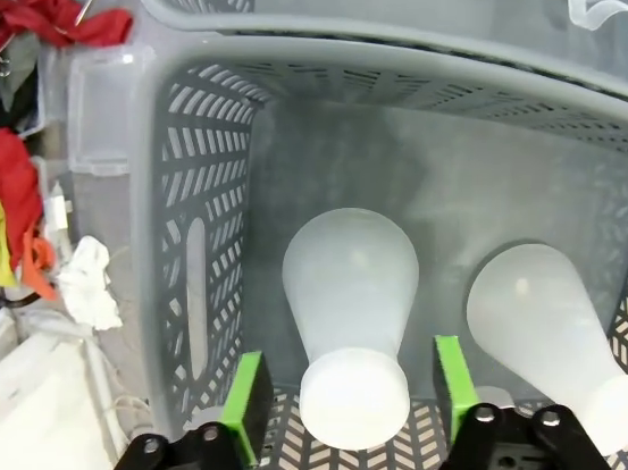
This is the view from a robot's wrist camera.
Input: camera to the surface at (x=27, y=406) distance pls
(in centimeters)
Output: 97.9 cm
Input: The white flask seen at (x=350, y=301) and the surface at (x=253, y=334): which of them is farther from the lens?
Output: the surface at (x=253, y=334)
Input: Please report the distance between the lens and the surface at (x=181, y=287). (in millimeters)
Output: 169 mm
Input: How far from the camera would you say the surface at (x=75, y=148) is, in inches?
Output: 45.2 in
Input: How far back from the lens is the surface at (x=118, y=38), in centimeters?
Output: 104.2 cm
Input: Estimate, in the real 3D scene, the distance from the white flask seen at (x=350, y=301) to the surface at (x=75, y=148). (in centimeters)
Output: 128.2 cm
